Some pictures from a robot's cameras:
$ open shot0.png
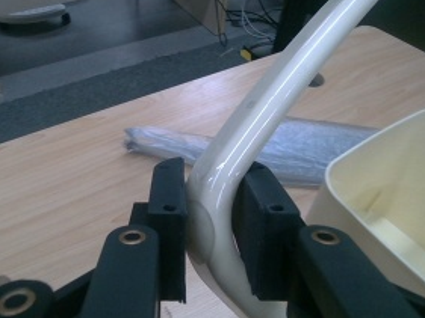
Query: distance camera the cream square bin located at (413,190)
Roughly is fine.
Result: 35cm
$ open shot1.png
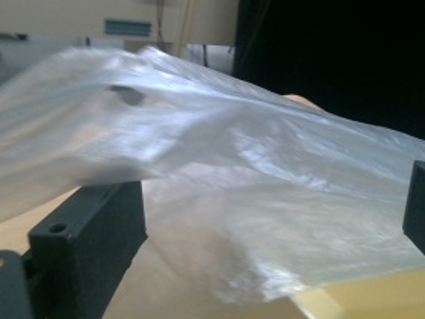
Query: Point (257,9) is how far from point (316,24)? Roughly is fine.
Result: 27cm
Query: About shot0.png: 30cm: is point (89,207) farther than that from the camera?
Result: Yes
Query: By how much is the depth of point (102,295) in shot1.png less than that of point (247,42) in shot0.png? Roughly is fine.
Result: 168cm
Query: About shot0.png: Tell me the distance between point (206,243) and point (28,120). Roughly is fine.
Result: 138cm
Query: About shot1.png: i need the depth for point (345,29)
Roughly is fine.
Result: 116cm
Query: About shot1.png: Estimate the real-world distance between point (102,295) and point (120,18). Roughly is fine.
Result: 151cm
